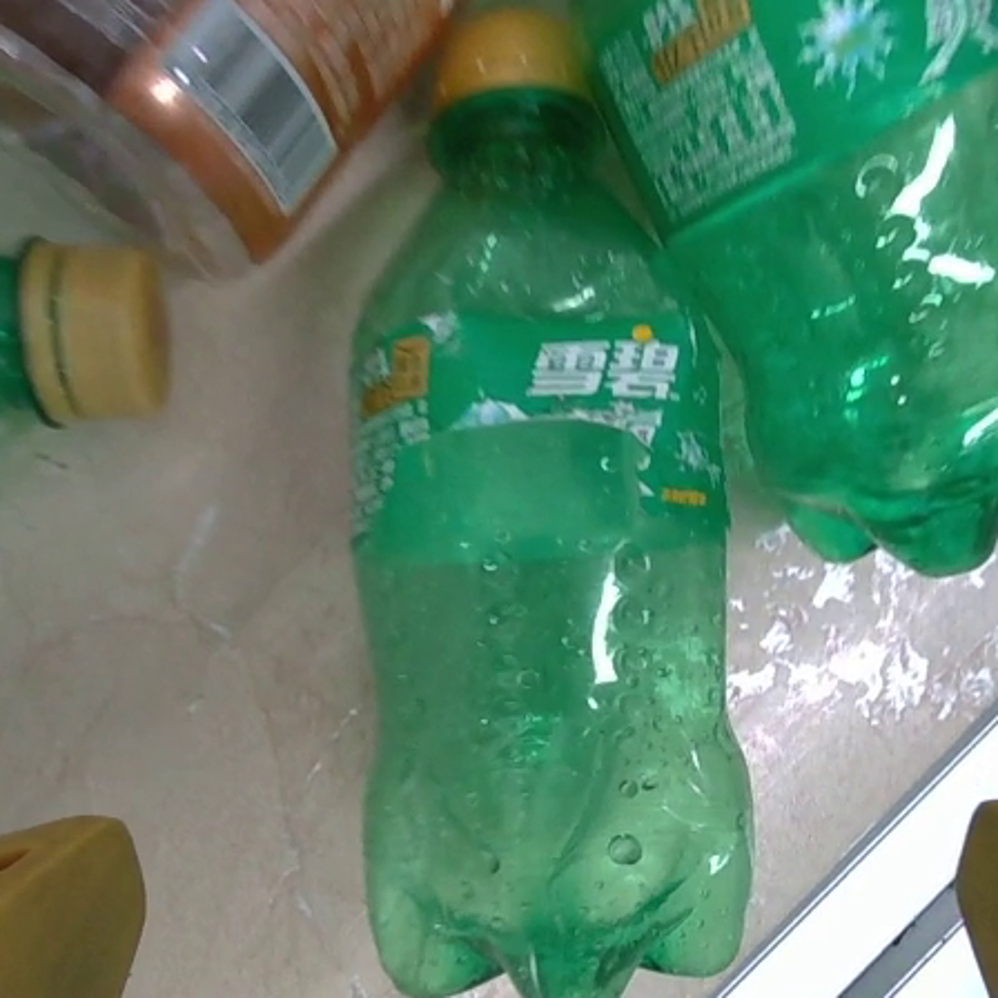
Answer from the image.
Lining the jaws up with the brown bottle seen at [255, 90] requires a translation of 4.0 cm left and 7.4 cm up.
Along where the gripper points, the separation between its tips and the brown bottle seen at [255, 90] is 6.3 cm.
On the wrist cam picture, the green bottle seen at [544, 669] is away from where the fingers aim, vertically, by 0.1 cm up.
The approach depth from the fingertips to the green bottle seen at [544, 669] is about 3.2 cm.
